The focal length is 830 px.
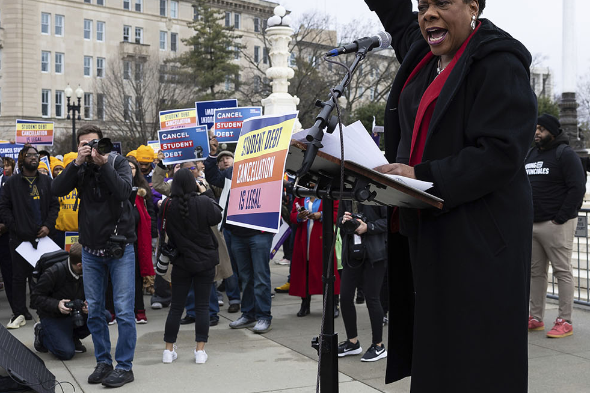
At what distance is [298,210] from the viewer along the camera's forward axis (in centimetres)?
913

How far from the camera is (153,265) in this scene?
10833 millimetres

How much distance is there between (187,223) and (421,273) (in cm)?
481

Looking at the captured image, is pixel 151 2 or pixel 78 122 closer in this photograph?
pixel 78 122

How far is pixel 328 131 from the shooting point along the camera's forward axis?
2759mm

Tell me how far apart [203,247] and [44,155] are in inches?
282

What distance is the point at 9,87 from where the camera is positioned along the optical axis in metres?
65.6

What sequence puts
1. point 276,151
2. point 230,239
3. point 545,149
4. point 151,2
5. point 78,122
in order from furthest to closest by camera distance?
point 151,2, point 78,122, point 230,239, point 545,149, point 276,151

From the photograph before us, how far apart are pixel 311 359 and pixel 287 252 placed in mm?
5204

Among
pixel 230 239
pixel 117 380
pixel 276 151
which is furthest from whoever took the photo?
pixel 230 239

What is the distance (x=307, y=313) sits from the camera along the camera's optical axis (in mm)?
10322

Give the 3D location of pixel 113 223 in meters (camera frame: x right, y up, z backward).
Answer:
(-1.51, -0.22, -6.96)

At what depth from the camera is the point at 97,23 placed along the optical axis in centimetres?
7081

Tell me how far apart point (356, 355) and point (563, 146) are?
9.86 feet

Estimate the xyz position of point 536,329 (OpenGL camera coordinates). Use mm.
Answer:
(2589, -1423, -8837)

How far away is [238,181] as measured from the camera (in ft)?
9.37

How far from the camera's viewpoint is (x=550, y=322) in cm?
935

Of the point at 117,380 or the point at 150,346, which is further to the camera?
the point at 150,346

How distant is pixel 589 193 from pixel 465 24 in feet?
47.7

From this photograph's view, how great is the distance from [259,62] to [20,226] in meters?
62.8

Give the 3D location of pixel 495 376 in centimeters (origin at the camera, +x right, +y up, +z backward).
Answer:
(72, -65, -297)

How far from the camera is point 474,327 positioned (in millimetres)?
2954

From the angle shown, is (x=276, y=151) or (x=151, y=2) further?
(x=151, y=2)
